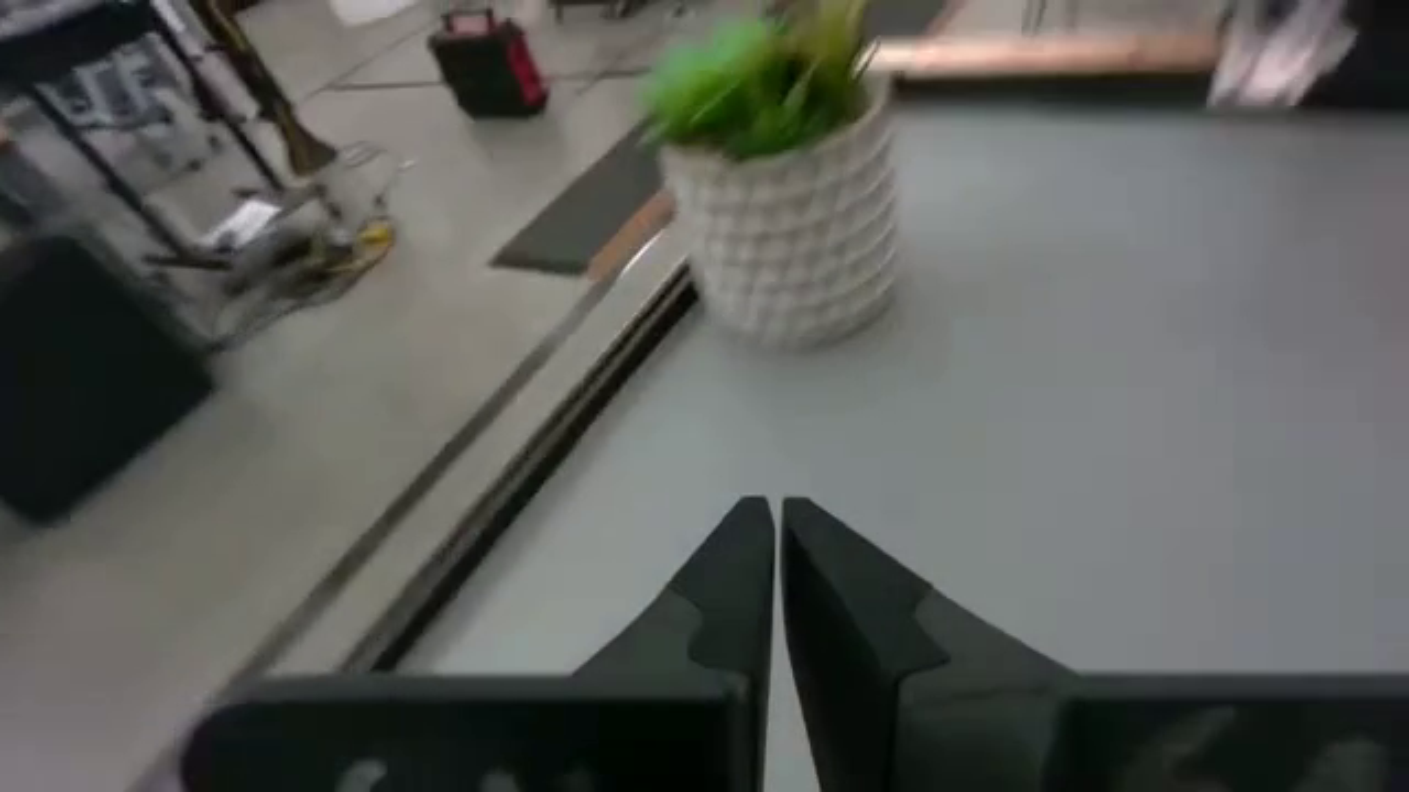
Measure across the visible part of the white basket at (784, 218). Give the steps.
Actual span: about 13.2 cm
Opposite edges: (689, 261), (891, 200)
Apparent span = sqrt((891 - 689)^2 + (261 - 200)^2) = 211 px
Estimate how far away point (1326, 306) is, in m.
0.383
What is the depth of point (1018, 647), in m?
0.061
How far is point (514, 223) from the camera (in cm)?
289.9
